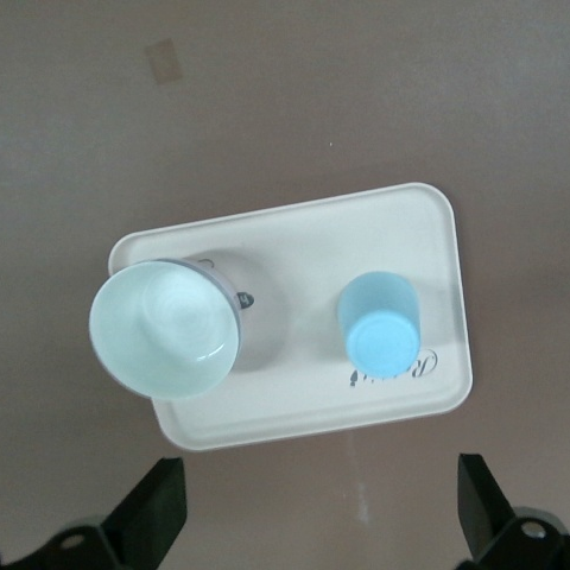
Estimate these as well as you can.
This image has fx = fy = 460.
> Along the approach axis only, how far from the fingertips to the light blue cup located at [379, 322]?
Approximately 17.2 centimeters
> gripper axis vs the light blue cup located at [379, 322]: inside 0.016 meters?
No
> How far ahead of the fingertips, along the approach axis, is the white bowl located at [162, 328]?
Approximately 24.8 centimeters
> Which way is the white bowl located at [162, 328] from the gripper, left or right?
Left
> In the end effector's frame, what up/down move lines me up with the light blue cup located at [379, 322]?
Up by 2.4 centimeters
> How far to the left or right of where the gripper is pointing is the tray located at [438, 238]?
Right by 8.5 centimeters
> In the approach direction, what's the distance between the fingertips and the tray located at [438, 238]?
Approximately 25.0 centimeters
